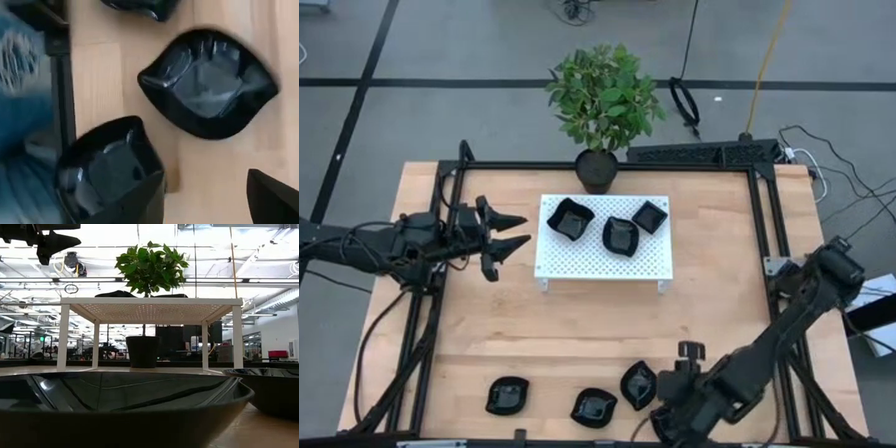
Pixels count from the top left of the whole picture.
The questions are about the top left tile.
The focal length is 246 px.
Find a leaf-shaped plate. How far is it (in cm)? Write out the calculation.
Location: (207, 83)
Opposite edges: (168, 44), (248, 124)
Span in pixels = √((248 − 168)² + (124 − 44)²) = 113 px
Physical span ≈ 8.6 cm
Depth = focal length × physical span ÷ span in pixels = 246 × 8.6 ÷ 113 = 18.7 cm
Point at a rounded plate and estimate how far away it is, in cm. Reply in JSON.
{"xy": [107, 170], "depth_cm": 19.6}
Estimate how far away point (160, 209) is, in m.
0.091
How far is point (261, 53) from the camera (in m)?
0.212
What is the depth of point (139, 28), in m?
0.214
